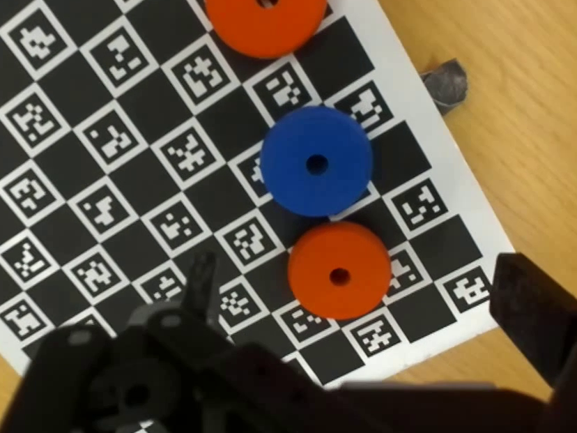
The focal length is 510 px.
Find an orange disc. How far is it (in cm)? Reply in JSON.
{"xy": [339, 260], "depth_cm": 18.0}
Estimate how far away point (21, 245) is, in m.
0.199
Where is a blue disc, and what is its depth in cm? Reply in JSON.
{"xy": [317, 144], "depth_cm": 16.8}
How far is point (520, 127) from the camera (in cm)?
19.3
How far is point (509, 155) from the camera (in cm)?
19.6
